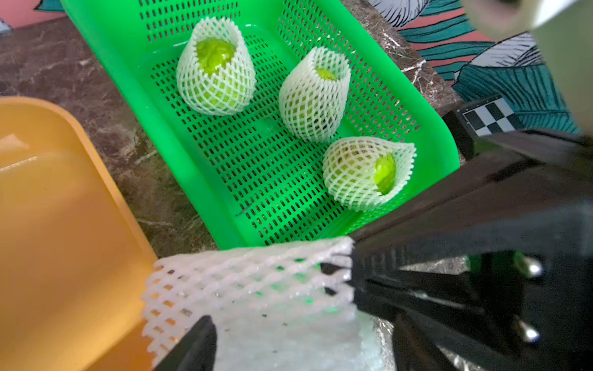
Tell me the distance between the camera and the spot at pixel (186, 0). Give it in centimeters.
Somewhere near 31.2 centimetres.
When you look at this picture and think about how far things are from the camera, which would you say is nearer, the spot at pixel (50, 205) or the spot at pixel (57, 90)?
The spot at pixel (50, 205) is in front.
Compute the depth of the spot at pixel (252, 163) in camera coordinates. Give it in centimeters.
Roughly 30.4 centimetres from the viewpoint.
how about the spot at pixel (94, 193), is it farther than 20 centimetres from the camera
Yep.
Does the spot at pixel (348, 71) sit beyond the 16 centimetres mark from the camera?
Yep.
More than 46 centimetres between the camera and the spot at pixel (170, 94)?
Nope.
